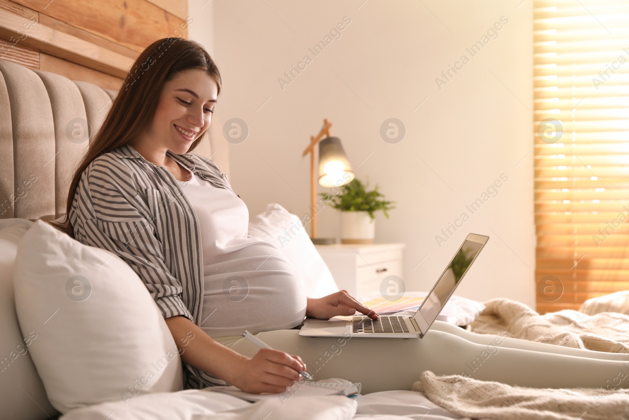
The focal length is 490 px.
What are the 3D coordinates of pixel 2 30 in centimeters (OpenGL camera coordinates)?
(-76, 44, -120)

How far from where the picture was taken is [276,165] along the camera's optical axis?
2.84 metres

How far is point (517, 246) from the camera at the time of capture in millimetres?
2539

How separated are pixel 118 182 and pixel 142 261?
0.16m

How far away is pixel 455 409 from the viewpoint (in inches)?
28.7

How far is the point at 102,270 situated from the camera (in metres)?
0.73

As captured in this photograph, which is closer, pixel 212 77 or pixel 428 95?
pixel 212 77

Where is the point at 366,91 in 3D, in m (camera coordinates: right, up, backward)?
(0.29, 0.65, -2.72)

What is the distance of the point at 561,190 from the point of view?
2492mm

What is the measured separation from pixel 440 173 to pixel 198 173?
1.74 meters

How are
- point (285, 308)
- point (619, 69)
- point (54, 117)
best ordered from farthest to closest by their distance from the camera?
1. point (619, 69)
2. point (54, 117)
3. point (285, 308)

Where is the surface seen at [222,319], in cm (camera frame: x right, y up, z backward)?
(-18, -22, -98)

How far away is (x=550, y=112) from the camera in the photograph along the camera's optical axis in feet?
8.25

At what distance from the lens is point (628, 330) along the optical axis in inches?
44.8

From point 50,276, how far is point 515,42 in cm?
253

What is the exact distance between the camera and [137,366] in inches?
27.8

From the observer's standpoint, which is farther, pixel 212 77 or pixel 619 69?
pixel 619 69

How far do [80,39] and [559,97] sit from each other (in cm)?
220

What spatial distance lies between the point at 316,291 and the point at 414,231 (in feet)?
4.54

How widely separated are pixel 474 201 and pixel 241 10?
170cm

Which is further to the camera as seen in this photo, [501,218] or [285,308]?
[501,218]

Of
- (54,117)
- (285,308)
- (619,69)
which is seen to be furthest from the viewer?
(619,69)

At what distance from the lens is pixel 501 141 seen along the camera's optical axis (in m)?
2.57
